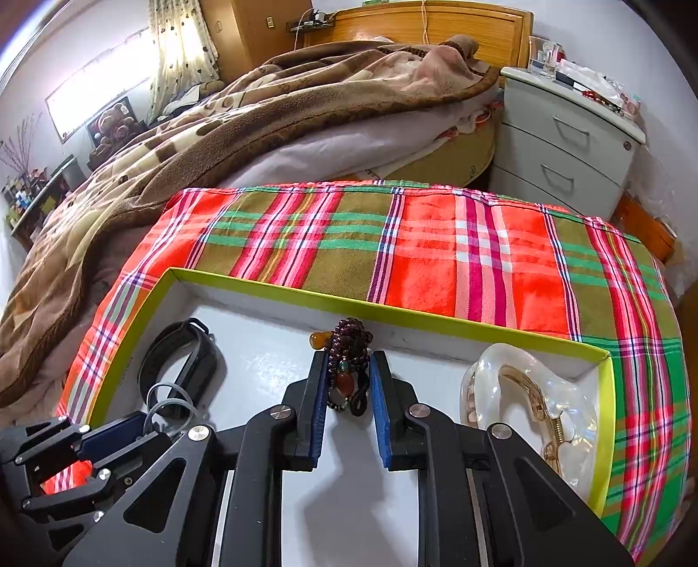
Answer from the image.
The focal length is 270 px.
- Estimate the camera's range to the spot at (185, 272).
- 6.1in
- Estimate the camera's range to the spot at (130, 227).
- 11.7in
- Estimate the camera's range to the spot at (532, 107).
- 16.5in
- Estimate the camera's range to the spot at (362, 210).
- 8.0in
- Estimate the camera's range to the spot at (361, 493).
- 3.8in
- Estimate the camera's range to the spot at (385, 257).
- 6.7in
